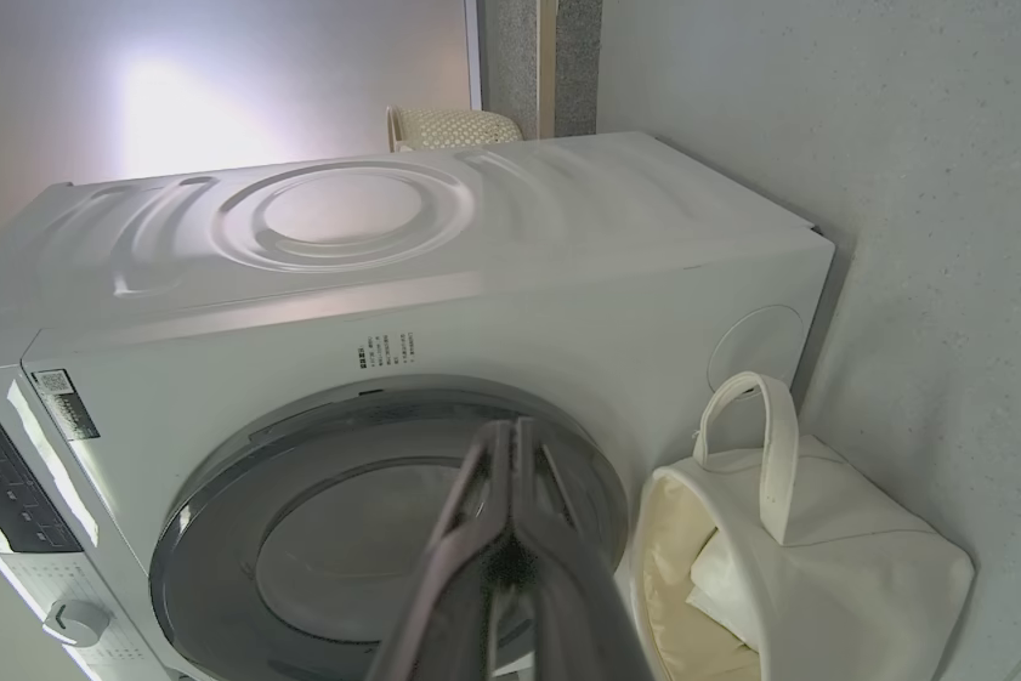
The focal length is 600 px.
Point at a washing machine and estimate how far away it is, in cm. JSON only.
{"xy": [186, 389], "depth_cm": 46.6}
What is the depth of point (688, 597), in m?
0.741
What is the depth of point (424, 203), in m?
0.654
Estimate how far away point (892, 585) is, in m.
0.489
